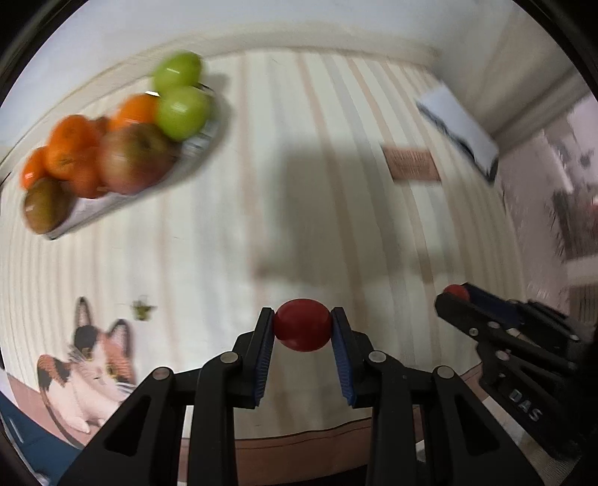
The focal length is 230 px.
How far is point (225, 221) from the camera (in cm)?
19.9
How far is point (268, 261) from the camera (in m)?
0.20
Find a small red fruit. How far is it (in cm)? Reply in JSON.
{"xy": [302, 321], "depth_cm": 11.2}
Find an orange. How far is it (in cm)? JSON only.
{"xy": [140, 108], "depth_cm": 14.7}
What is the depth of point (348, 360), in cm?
7.6
